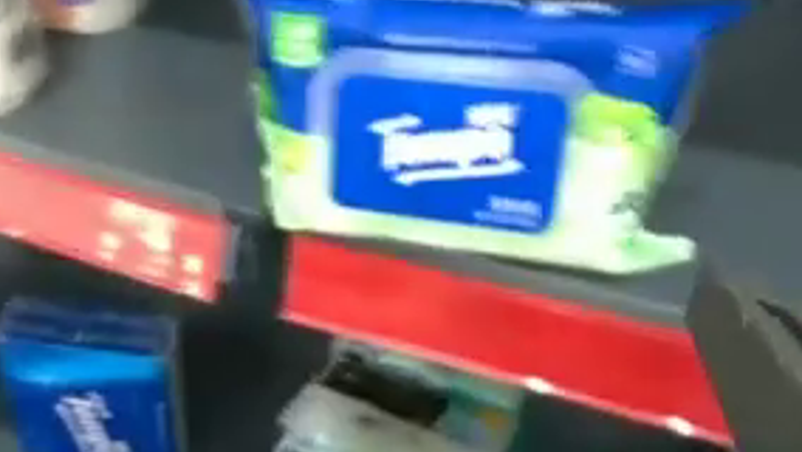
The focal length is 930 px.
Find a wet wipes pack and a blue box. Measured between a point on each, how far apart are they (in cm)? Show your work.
Wet wipes pack: at (470, 114), depth ≈ 37.2 cm
Blue box: at (86, 360), depth ≈ 73.4 cm
Offset in the image plane ≈ 24.9 cm
Depth offset = 73.4 - 37.2 = 36.2 cm
Straight-line distance = √(offset in the image plane² + depth offset²) = √(24.9² + 36.2²) = 43.9 cm
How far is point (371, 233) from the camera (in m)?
0.406
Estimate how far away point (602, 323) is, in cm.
37.9
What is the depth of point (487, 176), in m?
0.377
